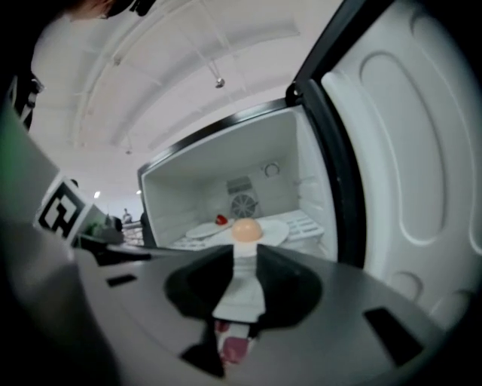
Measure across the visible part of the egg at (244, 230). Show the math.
Physical size ≈ 4.9 cm
Edge pixels: (232, 230), (261, 230)
Size in the image = 261 − 232 = 29 px
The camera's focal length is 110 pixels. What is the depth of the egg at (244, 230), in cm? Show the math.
Distance from the camera = focal length × physical size ÷ size in the image = 110 × 4.9 ÷ 29 = 18.6 cm
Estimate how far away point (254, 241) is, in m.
0.17
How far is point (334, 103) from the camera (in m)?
0.07
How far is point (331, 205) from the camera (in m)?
0.13
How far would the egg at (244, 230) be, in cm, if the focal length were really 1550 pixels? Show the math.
Distance from the camera = focal length × physical size ÷ size in the image = 1550 × 4.9 ÷ 29 = 261.9 cm
